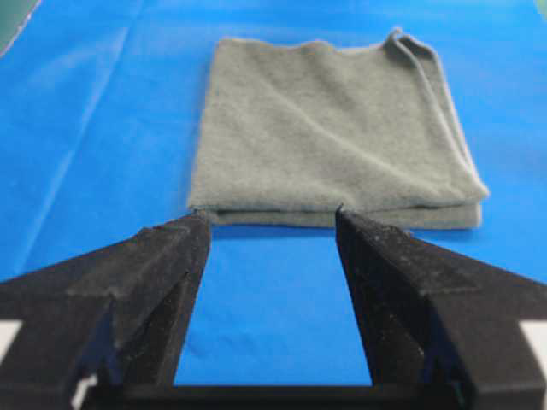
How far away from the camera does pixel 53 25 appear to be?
0.614 m

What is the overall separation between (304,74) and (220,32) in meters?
0.134

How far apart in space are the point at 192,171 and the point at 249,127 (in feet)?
0.237

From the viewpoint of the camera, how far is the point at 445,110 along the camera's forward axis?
0.496 metres

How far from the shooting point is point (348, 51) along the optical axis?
1.837 feet

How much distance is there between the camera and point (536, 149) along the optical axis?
489 millimetres

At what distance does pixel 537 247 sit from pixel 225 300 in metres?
0.241

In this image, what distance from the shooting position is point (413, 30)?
624 millimetres

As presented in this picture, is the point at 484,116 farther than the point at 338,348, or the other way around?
the point at 484,116

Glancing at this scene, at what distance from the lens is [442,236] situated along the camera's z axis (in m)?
0.422

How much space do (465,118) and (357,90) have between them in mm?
106

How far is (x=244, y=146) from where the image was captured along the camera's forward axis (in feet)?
1.528

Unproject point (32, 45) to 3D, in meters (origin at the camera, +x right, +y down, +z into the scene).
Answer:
(-0.252, -0.170, 0.591)

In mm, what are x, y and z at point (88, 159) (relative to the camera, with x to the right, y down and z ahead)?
(-151, -36, 467)

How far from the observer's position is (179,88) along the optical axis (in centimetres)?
53.9

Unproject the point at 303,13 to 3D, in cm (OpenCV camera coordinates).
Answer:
(4.7, -22.3, 64.2)

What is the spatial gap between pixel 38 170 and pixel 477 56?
0.461 metres

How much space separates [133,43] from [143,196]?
234 mm

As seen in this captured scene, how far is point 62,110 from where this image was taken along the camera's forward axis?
0.512 meters

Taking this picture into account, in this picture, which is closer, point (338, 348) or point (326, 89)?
point (338, 348)
